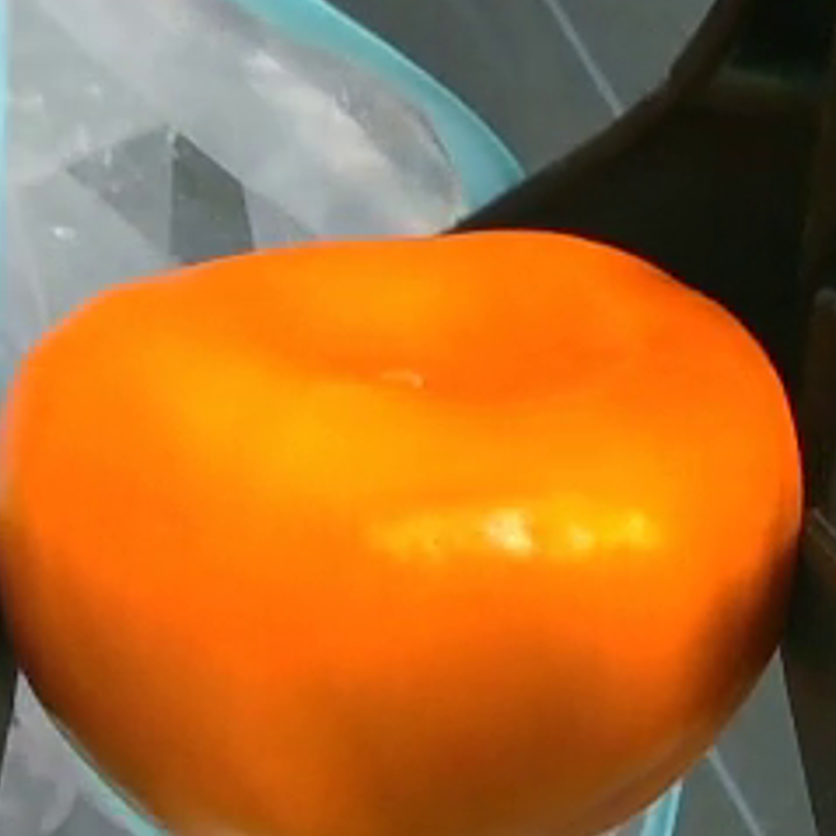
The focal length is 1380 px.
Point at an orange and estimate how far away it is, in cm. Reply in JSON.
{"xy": [400, 540], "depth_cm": 10.7}
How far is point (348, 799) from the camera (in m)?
0.109
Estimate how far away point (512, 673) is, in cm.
10.7
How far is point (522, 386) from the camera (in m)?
0.126
